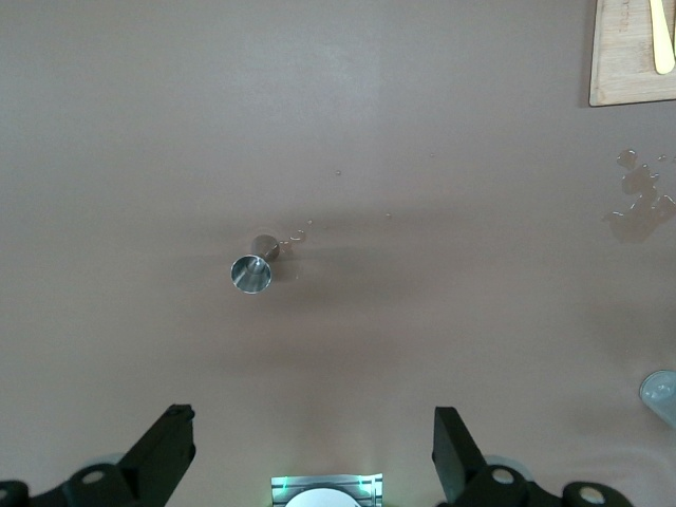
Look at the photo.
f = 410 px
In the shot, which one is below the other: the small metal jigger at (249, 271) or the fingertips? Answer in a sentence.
The fingertips appear below the small metal jigger at (249, 271) in the shot.
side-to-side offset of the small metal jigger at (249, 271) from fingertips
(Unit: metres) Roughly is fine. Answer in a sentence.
The side-to-side move that centers the gripper on the small metal jigger at (249, 271) is 0.10 m left.
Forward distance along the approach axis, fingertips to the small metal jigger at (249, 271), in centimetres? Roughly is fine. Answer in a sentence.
The remaining forward travel before the fingers are even with the small metal jigger at (249, 271) is 32 cm.
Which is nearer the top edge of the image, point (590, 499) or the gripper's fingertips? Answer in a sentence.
The gripper's fingertips are closer to the top edge than point (590, 499).
